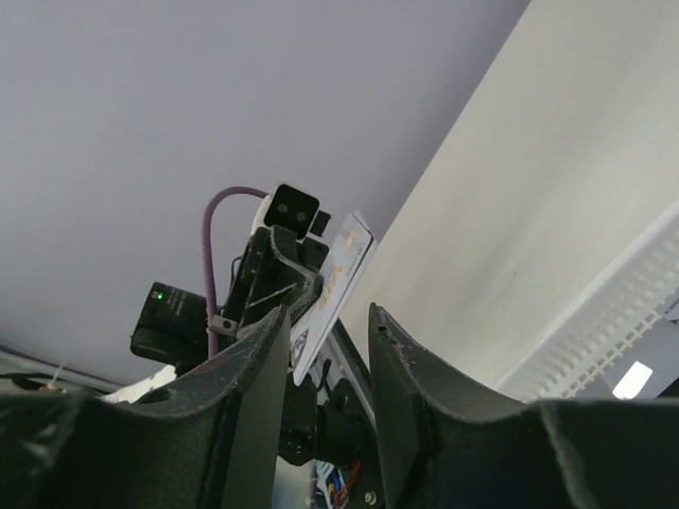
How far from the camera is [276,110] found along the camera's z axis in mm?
666

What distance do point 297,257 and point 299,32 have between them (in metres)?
0.47

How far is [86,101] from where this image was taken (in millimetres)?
595

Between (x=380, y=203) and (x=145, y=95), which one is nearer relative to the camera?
(x=145, y=95)

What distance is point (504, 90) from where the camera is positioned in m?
0.60

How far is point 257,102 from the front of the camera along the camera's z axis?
2.144 feet

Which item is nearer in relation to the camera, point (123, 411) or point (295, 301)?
point (123, 411)

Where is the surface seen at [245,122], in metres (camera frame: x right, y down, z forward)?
(-0.149, -0.216, 0.660)

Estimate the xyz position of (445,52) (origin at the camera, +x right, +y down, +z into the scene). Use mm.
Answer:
(179, -349, 701)

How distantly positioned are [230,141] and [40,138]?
27.0cm

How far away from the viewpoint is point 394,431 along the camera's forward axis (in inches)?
3.57

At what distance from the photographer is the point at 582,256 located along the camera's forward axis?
0.38 meters

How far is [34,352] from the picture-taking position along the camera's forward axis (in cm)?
71.2

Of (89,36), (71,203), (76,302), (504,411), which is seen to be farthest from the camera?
(76,302)

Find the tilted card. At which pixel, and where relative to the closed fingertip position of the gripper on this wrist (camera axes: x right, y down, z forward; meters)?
(340,276), offset (0.004, -0.011, 0.065)

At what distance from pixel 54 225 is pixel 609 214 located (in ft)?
2.45

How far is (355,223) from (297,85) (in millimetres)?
514

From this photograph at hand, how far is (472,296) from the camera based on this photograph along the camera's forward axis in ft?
1.57
